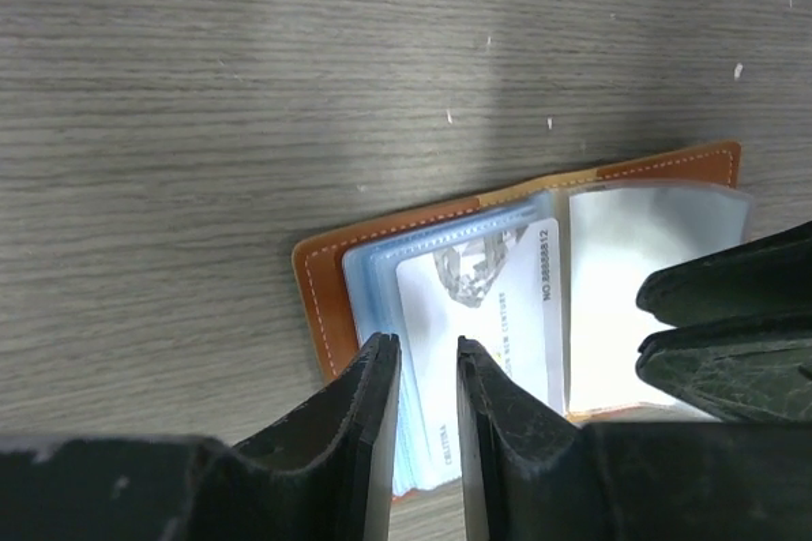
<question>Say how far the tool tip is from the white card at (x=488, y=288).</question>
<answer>33 mm from the fingertips.</answer>
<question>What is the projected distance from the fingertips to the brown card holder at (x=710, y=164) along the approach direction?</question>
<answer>Around 75 mm forward.</answer>
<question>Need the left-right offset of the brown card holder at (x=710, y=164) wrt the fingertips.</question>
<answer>104 mm right or so.</answer>
